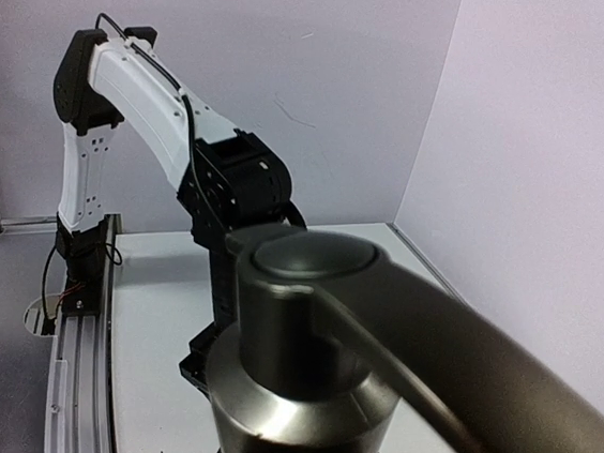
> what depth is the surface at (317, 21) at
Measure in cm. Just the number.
68.9
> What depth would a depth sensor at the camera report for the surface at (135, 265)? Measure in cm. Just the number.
68.1
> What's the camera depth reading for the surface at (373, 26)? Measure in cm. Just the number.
73.3
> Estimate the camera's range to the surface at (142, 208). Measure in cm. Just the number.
76.6
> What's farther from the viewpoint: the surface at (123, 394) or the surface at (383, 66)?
surface at (383, 66)
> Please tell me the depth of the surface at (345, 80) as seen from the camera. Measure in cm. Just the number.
78.8
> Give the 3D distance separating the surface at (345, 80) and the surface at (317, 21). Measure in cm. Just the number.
15.3
